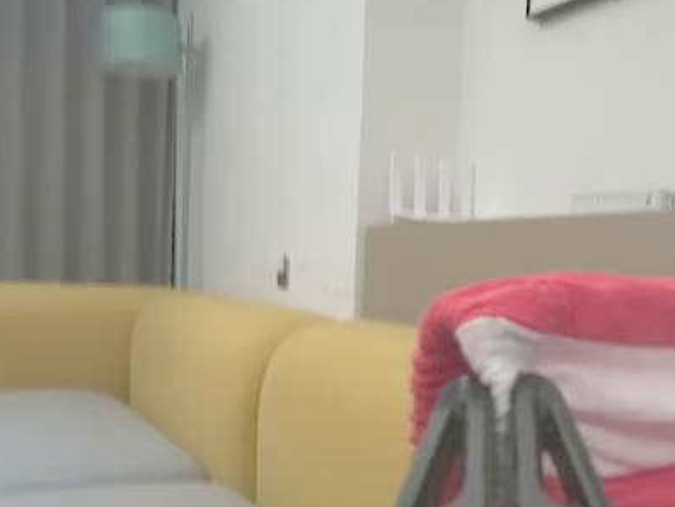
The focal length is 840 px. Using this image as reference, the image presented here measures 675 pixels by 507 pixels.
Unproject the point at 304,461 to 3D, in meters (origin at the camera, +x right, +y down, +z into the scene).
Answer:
(-0.057, 0.365, 1.467)

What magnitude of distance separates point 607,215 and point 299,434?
66.4 centimetres

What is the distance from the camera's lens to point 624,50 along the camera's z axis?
1.62 metres

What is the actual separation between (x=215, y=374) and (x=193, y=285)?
1582mm

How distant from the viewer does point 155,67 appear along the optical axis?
3.39 metres

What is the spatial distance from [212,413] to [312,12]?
1154 mm

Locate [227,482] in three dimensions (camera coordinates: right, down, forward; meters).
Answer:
(-0.232, 0.492, 1.824)

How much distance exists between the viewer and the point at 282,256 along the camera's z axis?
2.58 meters

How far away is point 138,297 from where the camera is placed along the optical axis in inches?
116.72

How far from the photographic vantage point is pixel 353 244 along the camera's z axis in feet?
6.92

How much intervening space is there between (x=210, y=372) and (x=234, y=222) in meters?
1.11

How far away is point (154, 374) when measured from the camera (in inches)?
98.83

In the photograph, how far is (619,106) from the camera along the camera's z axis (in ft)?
5.33

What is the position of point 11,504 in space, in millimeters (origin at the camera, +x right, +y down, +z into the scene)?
(-537, 420, 1466)

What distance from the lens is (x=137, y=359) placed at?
9.067ft

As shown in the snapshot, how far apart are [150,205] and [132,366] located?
1.22 m

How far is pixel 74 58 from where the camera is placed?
3.81 meters

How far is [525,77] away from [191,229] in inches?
77.85
